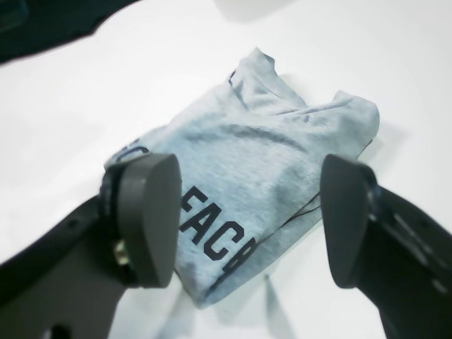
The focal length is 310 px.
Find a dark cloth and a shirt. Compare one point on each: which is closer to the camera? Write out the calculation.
Dark cloth: pixel (42, 18), depth ≈ 49.6 cm
Shirt: pixel (257, 151), depth ≈ 25.5 cm
Comparison: 25.5 < 49.6
Closer to the camera: shirt
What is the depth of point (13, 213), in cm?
32.5
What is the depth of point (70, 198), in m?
0.324
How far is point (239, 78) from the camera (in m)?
0.297
